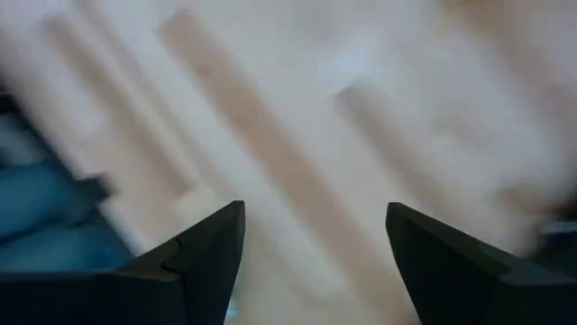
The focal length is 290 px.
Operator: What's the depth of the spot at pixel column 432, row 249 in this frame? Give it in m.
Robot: 0.078 metres
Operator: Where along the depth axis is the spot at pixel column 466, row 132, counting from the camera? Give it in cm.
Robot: 27.2 centimetres
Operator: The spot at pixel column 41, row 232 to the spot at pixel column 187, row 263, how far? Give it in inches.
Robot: 11.7 inches
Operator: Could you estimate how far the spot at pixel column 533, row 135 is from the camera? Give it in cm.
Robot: 27.2 centimetres
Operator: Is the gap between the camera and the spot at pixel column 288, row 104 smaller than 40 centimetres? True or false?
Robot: true
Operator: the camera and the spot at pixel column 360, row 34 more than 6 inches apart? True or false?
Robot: true
